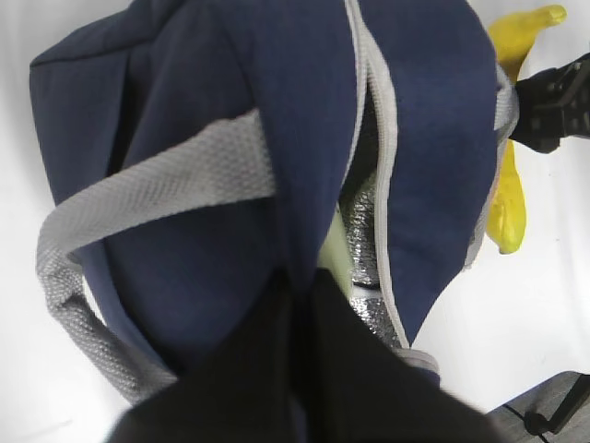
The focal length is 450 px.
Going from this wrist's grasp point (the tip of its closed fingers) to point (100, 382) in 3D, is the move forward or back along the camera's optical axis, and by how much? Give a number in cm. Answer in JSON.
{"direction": "forward", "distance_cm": 17.2}

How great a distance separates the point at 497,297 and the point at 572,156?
141 mm

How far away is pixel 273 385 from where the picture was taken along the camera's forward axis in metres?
0.07

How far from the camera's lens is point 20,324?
0.894 feet

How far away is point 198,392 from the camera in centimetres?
6.3

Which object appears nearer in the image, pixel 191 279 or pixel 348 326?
pixel 348 326

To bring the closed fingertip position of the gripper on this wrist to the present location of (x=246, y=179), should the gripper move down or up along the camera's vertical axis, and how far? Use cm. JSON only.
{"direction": "up", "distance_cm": 3.8}

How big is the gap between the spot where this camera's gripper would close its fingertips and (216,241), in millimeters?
32

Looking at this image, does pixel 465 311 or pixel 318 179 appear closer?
pixel 318 179

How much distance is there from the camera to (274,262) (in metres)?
0.12

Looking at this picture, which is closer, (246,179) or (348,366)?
(348,366)

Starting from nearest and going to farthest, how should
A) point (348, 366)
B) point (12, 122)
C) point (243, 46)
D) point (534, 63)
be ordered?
point (348, 366)
point (243, 46)
point (12, 122)
point (534, 63)

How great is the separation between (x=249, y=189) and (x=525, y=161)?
349 millimetres

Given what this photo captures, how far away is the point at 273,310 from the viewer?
9.2 cm

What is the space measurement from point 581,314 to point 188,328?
42.4cm

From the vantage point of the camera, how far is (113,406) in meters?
0.30

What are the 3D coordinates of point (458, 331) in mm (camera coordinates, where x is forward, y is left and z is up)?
(383, -137, -105)

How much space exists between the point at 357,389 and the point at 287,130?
2.22 inches

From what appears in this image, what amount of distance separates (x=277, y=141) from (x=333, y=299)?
37 mm

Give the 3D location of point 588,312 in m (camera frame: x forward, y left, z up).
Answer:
(0.433, -0.278, -0.100)

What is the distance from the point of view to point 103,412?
0.967 feet

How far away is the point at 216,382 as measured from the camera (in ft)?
0.22

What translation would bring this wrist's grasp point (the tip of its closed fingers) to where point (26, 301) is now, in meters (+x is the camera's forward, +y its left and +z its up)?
(0.151, 0.162, -0.025)

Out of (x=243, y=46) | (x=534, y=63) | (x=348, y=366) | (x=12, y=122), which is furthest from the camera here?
(x=534, y=63)

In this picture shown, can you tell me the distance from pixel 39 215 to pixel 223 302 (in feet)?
0.63

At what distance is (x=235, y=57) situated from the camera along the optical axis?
0.335 feet

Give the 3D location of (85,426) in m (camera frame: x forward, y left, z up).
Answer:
(0.292, 0.134, -0.141)
